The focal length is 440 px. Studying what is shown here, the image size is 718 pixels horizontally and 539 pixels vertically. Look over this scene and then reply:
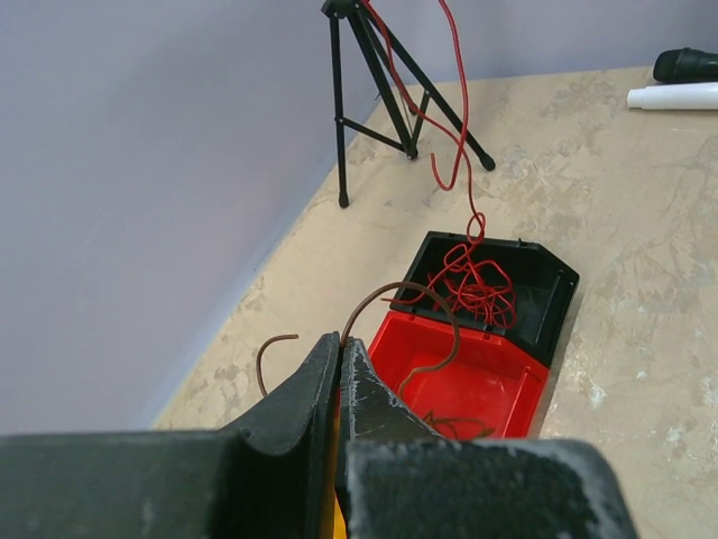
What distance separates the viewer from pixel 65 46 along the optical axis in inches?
21.20

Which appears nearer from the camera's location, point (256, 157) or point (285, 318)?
point (285, 318)

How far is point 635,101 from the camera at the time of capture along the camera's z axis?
63.3cm

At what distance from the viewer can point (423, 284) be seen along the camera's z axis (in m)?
0.55

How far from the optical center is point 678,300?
1.518 feet

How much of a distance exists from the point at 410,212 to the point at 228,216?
0.31m

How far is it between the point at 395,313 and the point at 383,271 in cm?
16.4

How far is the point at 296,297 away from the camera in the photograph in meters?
0.71

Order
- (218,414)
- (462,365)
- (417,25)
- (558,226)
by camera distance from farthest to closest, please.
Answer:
(417,25) > (218,414) > (558,226) > (462,365)

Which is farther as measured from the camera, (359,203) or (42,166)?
(359,203)

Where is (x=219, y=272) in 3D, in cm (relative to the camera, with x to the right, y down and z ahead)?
(-25.4, -0.2, 75.6)

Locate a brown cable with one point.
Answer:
(408, 285)

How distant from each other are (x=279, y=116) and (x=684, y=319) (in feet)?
2.26

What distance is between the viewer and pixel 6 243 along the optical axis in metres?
0.53

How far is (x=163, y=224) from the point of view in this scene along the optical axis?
66.9 cm

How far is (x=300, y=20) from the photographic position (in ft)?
2.61

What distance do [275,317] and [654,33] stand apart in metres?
0.73

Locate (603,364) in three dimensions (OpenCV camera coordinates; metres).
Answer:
(0.249, 0.096, 0.457)
